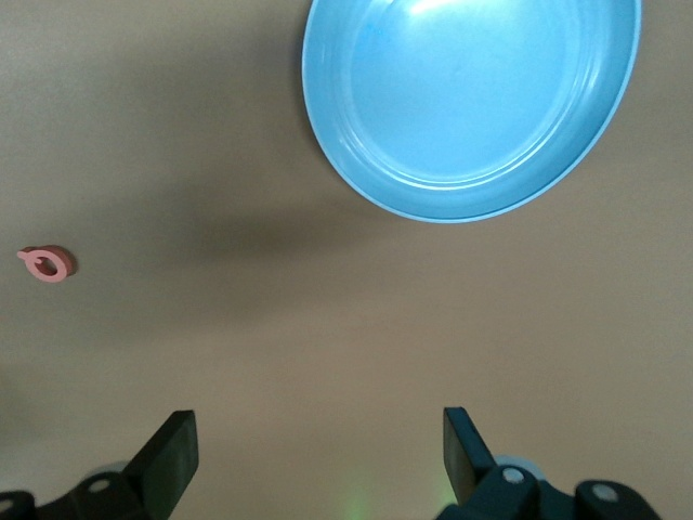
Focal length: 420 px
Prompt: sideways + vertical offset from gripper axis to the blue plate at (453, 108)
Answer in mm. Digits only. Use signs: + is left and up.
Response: [-82, 148]

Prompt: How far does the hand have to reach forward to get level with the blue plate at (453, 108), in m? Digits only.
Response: 0.134

